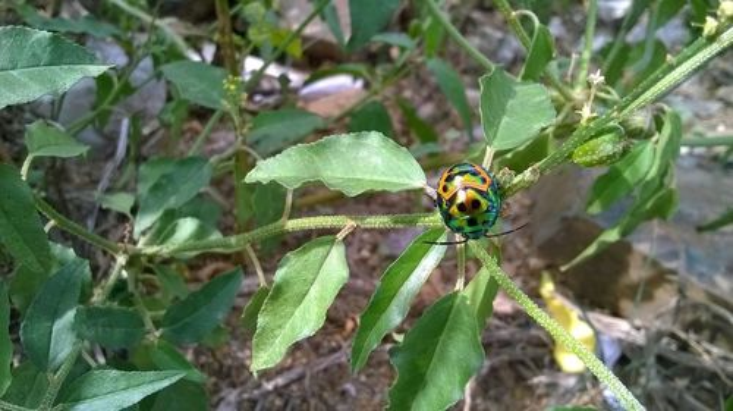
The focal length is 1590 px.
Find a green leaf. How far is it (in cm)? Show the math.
Position in the image: (345, 165)
Opposite edges: (247, 175), (418, 165)
Size in pixels = √((418 - 247)² + (175 - 165)²) = 171 px
Actual size ≈ 2.8 cm
Depth = focal length · actual size / size in pixels = 1590 · 2.8 / 171 = 26.0 cm
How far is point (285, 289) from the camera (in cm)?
26.1
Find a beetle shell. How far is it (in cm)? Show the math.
Position in the image: (468, 200)
Opposite edges: (459, 163), (477, 237)
Size in pixels = √((477 - 459)² + (237 - 163)²) = 76 px
Actual size ≈ 1.2 cm
Depth = focal length · actual size / size in pixels = 1590 · 1.2 / 76 = 25.1 cm
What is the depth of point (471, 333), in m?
0.258
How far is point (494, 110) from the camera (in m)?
0.269
